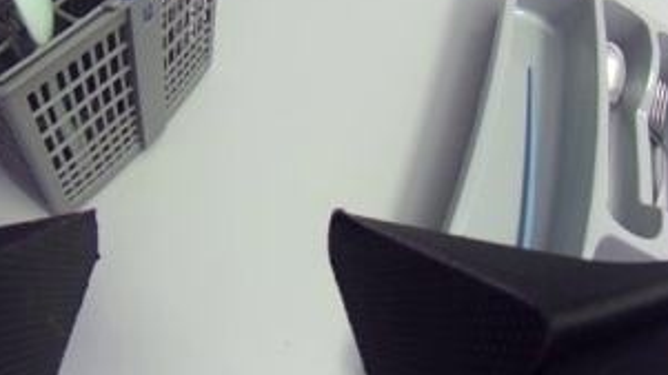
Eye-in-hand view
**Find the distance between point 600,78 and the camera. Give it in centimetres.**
32.1 cm

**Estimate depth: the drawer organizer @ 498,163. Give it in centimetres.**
33.0 cm

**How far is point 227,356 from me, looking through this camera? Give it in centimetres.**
23.6 cm

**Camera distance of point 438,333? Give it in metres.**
0.076 m

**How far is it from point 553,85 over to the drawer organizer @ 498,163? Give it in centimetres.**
10.7 cm

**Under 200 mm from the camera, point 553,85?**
No

